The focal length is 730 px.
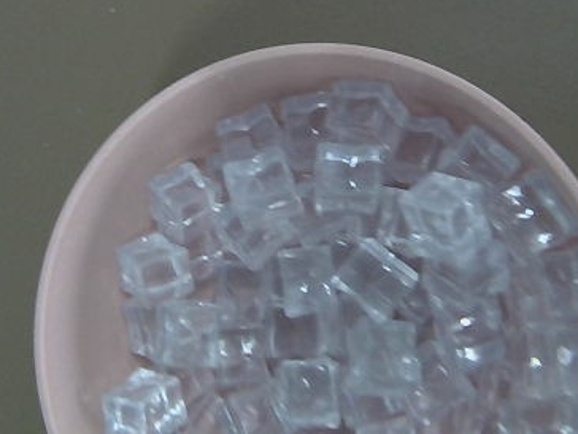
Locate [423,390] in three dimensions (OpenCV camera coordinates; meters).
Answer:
(0.050, 0.064, 0.279)

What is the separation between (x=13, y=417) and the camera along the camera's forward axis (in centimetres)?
37.3

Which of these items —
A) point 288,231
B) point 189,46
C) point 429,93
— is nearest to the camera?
point 429,93

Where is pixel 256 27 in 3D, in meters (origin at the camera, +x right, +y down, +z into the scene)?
(-0.015, -0.089, 0.340)

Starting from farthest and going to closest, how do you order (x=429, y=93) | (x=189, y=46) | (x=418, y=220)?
1. (x=189, y=46)
2. (x=418, y=220)
3. (x=429, y=93)

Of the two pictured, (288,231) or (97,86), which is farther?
(97,86)

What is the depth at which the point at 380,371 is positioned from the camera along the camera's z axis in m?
0.281

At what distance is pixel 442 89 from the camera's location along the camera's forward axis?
23.4 cm

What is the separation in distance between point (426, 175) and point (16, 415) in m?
0.242

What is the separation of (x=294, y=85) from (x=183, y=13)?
114 mm

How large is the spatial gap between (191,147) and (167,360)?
8.3 centimetres

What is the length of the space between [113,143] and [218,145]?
46 mm

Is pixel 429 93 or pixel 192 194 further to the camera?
pixel 192 194

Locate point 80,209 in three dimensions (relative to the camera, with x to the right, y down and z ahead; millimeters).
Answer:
(-74, -3, 261)

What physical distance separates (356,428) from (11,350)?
18.6cm

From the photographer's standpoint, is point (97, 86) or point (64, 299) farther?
point (97, 86)

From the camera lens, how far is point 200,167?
0.948 feet

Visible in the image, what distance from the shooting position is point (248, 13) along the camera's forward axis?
34.1 cm

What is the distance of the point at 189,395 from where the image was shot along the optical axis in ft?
0.957

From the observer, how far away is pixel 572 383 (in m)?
0.242

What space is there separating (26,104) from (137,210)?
0.123 metres

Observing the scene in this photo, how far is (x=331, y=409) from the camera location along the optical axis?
284mm

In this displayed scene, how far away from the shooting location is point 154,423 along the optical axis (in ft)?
0.945
